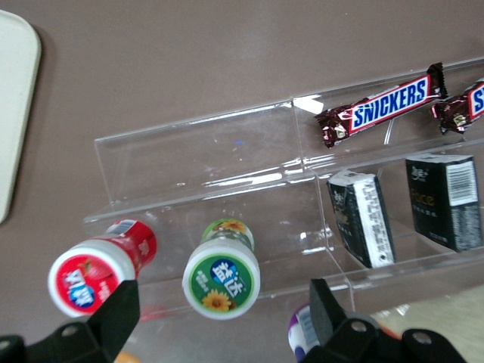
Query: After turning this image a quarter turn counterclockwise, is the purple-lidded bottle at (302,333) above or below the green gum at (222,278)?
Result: Above.
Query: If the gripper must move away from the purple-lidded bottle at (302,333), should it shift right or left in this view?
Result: Left.
